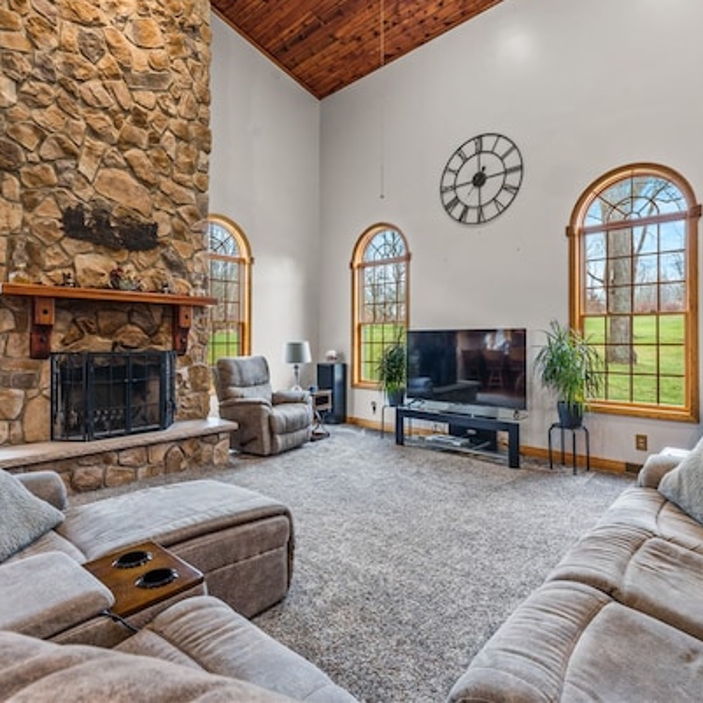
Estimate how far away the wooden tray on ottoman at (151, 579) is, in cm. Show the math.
Edge pixels: (111, 612), (200, 572)
Actual span ≈ 29.2 cm
Span in the image = √((200 - 111)² + (612 - 572)²) = 98 px
Focal length ≈ 510 px
Depth = focal length · actual span / span in the image = 510 · 29.2 / 98 = 152.0 cm
